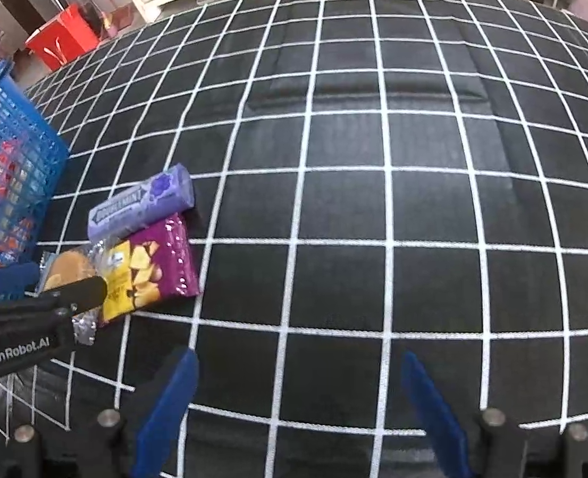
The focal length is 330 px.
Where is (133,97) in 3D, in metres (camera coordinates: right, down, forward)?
(-0.161, -0.146, 0.279)

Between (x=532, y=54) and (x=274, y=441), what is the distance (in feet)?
1.165

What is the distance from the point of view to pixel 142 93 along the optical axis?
27.8cm

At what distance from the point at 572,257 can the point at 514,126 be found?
0.096 metres

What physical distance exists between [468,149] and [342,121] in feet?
0.270

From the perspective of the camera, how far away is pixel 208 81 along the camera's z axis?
0.837 feet

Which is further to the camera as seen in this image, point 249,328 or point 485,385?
point 249,328

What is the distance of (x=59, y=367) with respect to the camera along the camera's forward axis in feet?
0.594

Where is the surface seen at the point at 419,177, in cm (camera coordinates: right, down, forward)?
(7.2, -3.6, 17.5)

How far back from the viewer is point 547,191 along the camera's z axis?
6.01 inches

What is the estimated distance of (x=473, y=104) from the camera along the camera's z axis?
18.7 cm

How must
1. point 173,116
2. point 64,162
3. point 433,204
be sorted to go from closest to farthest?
point 433,204
point 173,116
point 64,162

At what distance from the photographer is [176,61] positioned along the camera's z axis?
28.6 centimetres

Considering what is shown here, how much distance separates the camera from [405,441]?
12.4 cm

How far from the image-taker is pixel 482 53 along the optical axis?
0.206 meters

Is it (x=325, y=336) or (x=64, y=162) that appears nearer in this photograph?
(x=325, y=336)

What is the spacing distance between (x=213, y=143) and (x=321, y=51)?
12.0 cm

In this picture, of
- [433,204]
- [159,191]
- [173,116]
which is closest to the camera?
[433,204]

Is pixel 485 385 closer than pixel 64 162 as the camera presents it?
Yes

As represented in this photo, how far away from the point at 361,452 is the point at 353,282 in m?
0.085

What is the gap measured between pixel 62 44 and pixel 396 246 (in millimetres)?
2116

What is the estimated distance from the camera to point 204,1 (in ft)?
4.085

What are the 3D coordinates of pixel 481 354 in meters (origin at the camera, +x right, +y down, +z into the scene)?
(0.091, 0.054, 0.131)
